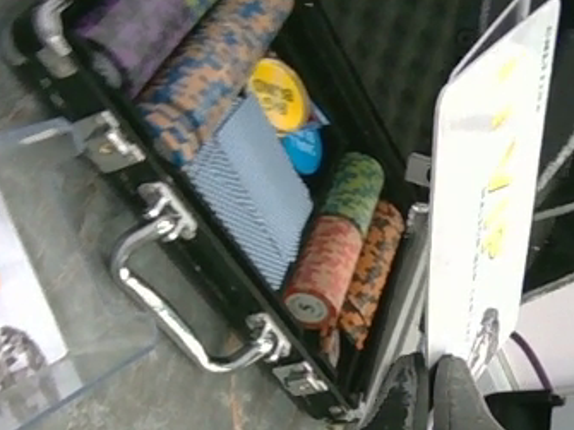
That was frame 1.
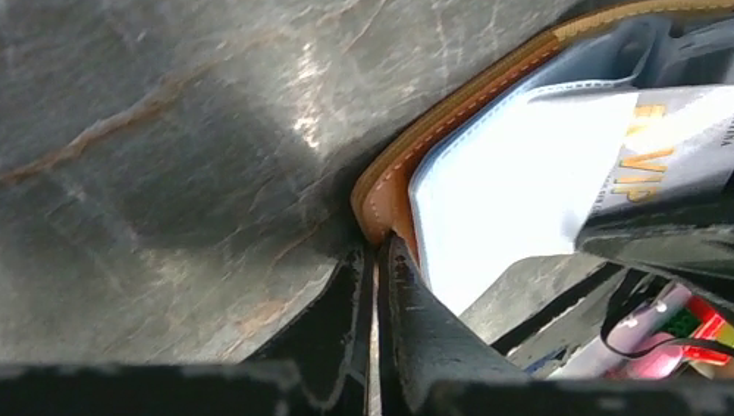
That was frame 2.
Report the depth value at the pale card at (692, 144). 15.3 cm
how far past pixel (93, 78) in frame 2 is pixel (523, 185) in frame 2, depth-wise 8.5 cm
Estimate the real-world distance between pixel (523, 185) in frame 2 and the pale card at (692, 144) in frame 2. 4.2 cm
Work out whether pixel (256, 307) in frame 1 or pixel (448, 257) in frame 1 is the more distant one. pixel (256, 307) in frame 1
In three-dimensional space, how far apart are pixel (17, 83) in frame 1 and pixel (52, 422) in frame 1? 15.2 cm
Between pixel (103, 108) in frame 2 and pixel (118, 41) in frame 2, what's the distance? 1.0 cm
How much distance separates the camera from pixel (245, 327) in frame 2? 14.4 cm
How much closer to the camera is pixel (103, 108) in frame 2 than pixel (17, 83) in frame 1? 28.8 cm
